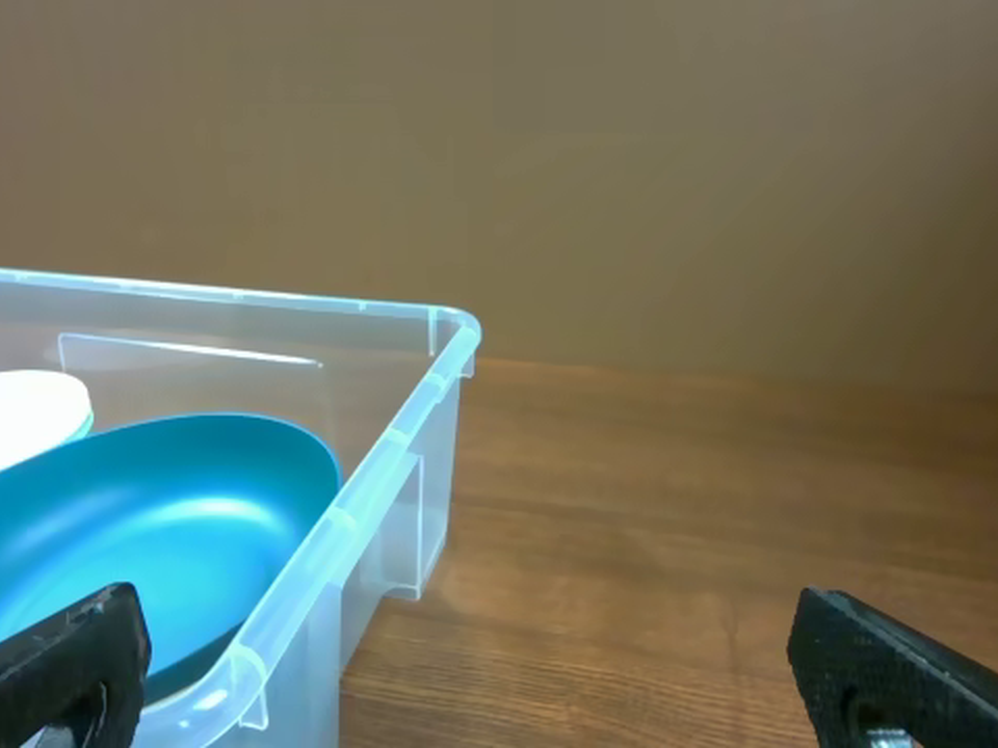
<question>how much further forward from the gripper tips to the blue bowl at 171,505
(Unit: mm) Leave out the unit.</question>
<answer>237</answer>
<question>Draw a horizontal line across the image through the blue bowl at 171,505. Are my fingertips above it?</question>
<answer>no</answer>
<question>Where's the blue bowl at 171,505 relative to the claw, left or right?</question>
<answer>left</answer>
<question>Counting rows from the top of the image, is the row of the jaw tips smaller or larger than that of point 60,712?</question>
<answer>smaller</answer>
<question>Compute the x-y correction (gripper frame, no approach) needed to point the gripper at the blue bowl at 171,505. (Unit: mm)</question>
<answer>left by 178 / down by 153</answer>
